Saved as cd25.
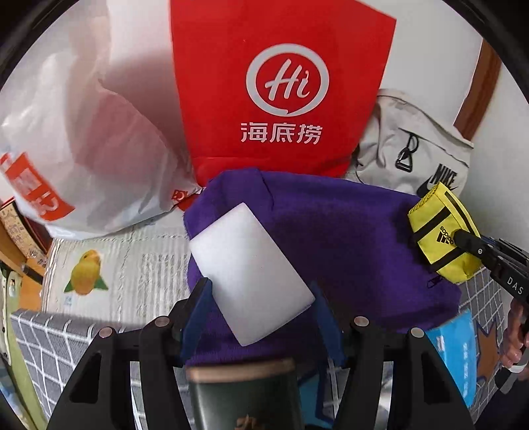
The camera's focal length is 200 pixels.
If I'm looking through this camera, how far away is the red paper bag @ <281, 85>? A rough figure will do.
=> 164 mm
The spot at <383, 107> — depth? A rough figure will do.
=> 221 mm
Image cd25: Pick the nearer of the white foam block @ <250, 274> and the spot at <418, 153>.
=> the white foam block @ <250, 274>
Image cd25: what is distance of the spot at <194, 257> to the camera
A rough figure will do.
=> 128 mm
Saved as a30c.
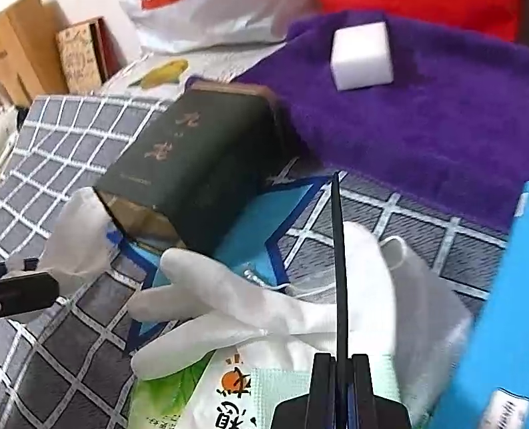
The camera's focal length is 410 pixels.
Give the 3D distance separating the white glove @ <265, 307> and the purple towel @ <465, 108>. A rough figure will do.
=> 245 mm
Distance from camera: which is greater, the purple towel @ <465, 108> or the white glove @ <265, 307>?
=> the purple towel
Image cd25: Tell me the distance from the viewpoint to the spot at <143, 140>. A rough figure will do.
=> 175 mm
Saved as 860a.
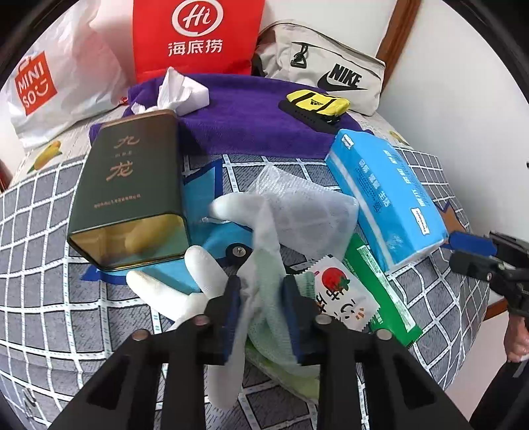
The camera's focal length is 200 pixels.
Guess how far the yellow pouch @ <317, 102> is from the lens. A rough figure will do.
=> 292 mm
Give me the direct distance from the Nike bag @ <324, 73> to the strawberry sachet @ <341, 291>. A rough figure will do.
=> 410 mm
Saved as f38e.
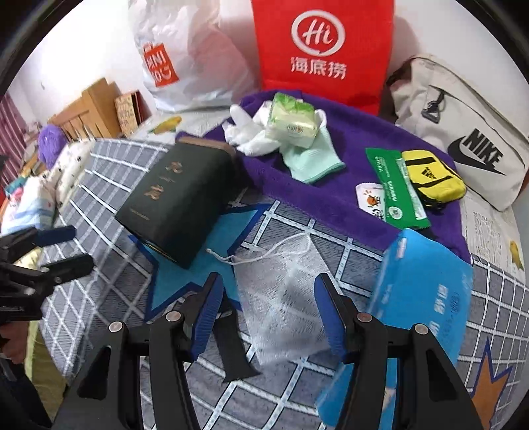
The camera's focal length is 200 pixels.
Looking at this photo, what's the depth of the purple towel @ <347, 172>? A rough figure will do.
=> 236 mm
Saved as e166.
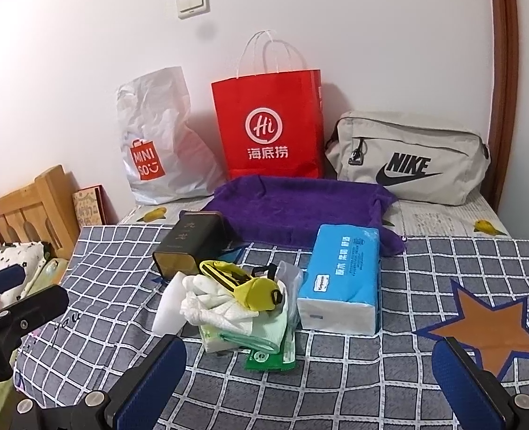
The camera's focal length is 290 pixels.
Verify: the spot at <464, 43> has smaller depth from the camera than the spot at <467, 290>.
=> no
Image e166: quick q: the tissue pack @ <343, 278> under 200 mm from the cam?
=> no
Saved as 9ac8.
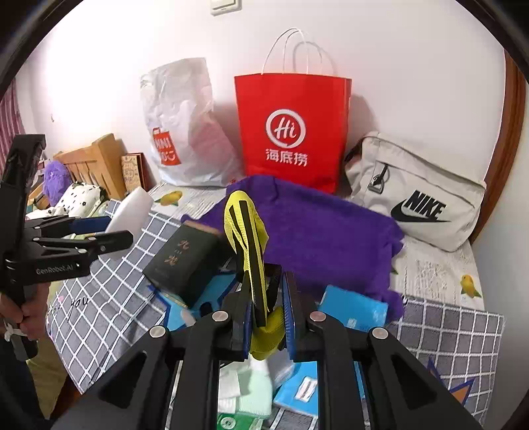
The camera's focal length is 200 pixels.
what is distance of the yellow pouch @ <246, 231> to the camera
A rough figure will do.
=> 114 mm
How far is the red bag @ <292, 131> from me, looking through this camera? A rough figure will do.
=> 377 mm
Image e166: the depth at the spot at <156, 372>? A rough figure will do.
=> 82 mm
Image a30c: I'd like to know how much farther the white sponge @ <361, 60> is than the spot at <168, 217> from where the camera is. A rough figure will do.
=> 104 mm
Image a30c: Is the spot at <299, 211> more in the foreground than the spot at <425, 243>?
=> no
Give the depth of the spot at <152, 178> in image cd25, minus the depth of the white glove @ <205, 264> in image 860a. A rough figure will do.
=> 86 mm
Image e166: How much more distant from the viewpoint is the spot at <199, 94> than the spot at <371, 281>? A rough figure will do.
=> 438 mm
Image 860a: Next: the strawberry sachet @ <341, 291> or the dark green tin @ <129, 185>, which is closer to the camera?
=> the dark green tin
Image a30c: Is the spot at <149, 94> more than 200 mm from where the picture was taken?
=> yes
